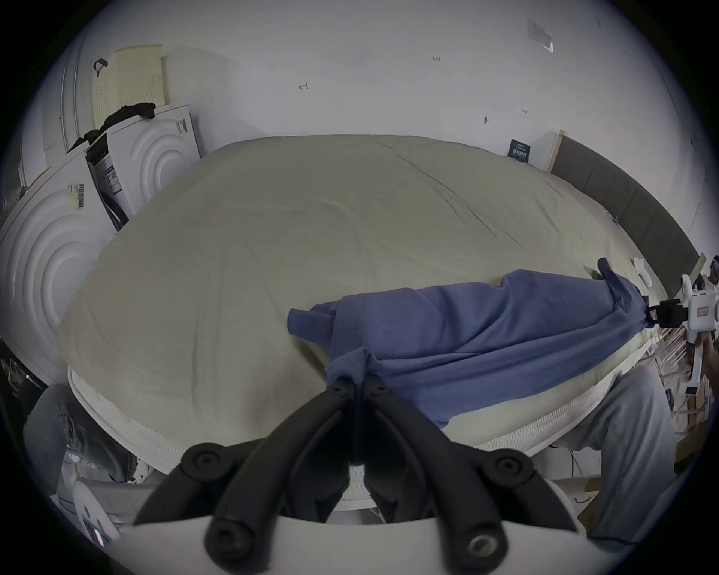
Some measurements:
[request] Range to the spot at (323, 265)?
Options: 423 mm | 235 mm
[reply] 235 mm
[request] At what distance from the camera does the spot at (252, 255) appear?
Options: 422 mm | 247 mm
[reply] 247 mm
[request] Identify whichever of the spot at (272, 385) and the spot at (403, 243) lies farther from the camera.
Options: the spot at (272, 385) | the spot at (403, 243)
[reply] the spot at (403, 243)
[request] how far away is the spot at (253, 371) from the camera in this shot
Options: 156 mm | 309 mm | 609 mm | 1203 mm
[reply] 156 mm
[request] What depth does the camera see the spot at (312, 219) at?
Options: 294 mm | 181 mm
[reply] 294 mm
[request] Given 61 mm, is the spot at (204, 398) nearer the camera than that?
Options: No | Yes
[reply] No
